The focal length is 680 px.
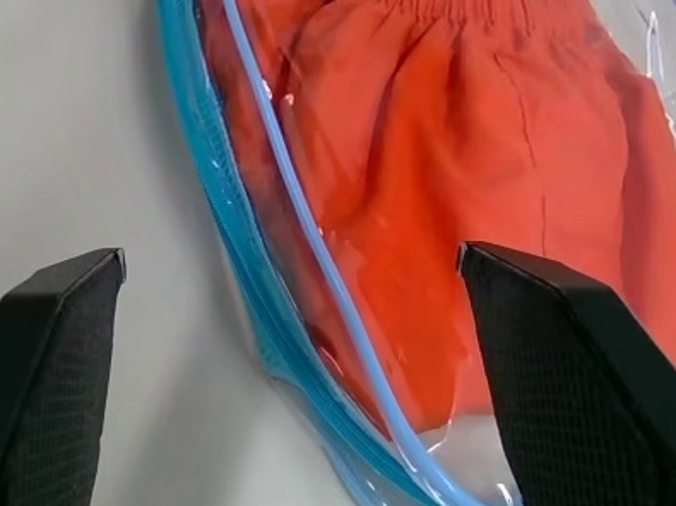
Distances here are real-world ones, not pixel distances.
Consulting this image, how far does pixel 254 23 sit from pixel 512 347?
13.6 centimetres

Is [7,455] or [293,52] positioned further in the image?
[293,52]

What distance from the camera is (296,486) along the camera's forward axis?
173 mm

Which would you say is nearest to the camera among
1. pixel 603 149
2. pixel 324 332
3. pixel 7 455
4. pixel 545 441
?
pixel 7 455

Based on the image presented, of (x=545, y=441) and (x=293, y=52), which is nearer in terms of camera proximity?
(x=545, y=441)

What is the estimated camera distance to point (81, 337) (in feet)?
0.257

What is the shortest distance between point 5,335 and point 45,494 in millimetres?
16

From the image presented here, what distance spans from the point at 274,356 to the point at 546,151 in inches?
4.00

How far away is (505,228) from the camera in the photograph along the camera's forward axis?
18.5 centimetres

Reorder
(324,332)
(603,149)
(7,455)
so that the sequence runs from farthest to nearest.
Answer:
1. (603,149)
2. (324,332)
3. (7,455)

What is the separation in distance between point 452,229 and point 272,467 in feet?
0.251

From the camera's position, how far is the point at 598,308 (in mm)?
76

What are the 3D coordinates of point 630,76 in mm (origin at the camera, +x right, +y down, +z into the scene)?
(103, -63, 245)

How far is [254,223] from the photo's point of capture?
17.0 cm

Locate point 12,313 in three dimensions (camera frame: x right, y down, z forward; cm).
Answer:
(-3.5, 0.7, 7.0)

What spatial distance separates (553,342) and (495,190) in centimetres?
11.5

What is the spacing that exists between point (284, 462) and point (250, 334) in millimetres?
35

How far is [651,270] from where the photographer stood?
221 mm

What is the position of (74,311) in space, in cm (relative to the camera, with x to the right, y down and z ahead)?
(-3.1, 0.7, 7.6)

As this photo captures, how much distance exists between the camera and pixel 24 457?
2.36 inches

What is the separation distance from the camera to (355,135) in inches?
7.34

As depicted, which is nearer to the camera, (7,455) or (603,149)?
(7,455)

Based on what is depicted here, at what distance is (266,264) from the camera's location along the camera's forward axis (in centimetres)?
16.6
